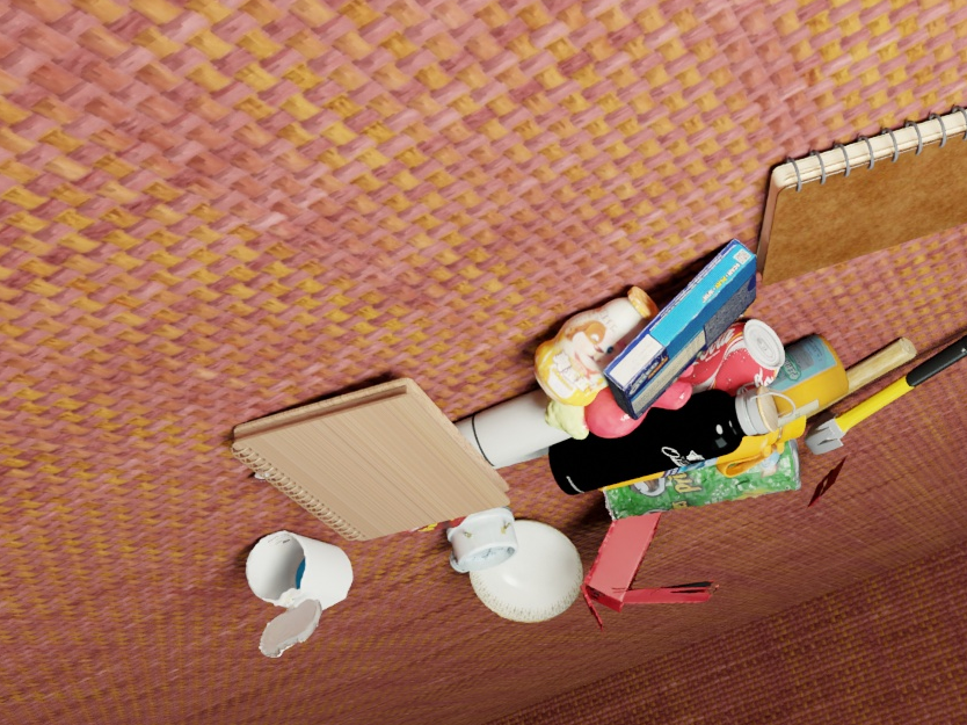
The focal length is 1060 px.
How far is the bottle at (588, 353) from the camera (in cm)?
85.5
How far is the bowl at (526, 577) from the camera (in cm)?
136.9
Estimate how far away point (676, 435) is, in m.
0.939
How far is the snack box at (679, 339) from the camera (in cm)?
84.6
